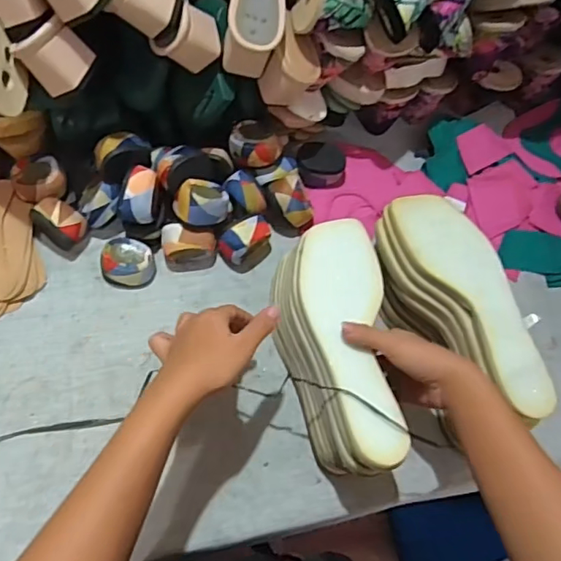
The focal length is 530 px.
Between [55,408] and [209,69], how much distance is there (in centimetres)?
39.8

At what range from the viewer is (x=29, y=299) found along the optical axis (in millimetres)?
587

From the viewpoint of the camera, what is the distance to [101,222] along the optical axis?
61.3cm

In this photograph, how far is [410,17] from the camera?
54.1 centimetres

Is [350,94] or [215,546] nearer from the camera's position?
[215,546]

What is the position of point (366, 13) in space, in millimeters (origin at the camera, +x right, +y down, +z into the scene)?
(89, -281, 564)

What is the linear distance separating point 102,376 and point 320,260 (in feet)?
0.86

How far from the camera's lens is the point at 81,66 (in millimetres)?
496

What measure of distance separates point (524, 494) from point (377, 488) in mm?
181

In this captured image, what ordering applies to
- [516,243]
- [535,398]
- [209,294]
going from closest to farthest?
[535,398], [209,294], [516,243]

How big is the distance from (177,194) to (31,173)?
0.564 feet

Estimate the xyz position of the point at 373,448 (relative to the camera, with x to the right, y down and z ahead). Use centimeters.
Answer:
(7.5, 13.6, 44.3)

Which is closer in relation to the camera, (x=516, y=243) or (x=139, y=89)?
(x=139, y=89)

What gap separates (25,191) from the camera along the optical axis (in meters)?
0.60

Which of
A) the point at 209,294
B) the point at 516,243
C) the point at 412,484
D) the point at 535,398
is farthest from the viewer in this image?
the point at 516,243

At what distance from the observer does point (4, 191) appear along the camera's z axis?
2.047 feet

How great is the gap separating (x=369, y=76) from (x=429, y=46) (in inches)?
2.92

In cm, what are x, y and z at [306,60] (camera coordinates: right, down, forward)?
(2.7, -23.8, 57.8)

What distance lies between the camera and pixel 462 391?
0.44m

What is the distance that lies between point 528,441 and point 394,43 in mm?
409

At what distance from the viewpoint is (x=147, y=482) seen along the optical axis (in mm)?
363

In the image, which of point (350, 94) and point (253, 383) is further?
point (350, 94)

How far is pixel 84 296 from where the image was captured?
0.60 m
